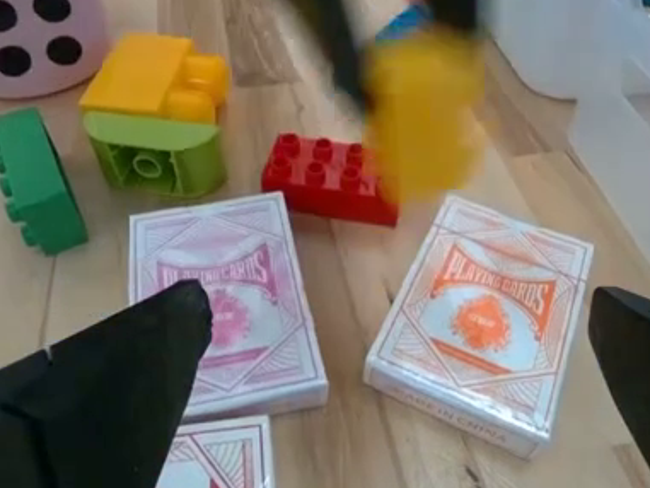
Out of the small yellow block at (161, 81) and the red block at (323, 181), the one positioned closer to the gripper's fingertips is the red block.
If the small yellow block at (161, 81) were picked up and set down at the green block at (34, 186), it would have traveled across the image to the left.
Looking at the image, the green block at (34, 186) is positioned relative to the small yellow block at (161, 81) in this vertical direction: down.
